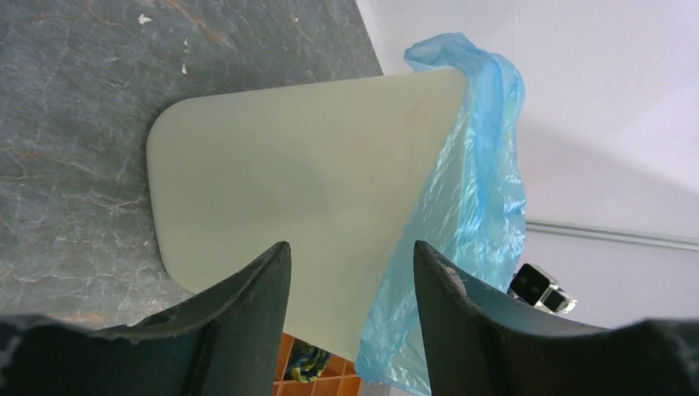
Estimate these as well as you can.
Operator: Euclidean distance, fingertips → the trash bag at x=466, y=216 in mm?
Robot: 53
